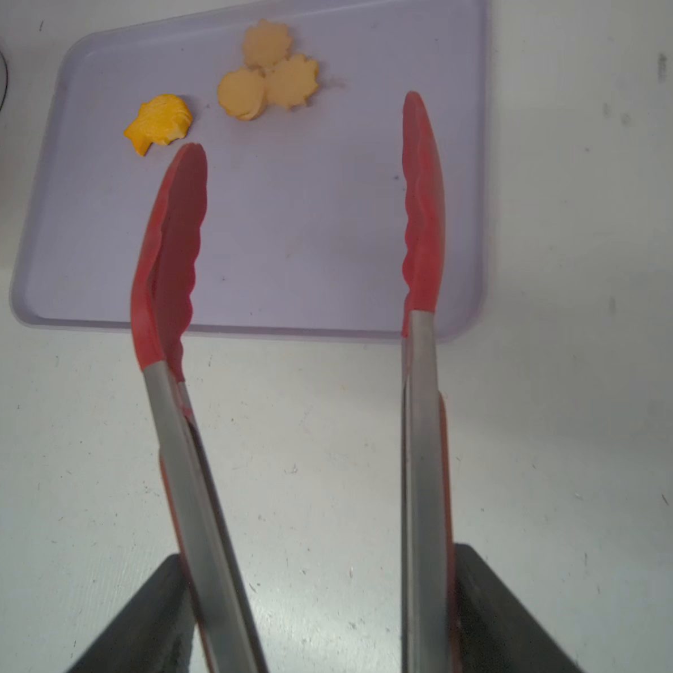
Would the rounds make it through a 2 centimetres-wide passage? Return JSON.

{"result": false}

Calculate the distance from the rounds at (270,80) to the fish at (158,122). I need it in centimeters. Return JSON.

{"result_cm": 9.7}

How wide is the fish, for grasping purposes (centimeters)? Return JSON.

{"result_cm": 3.9}

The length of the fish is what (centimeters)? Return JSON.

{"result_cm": 5.6}

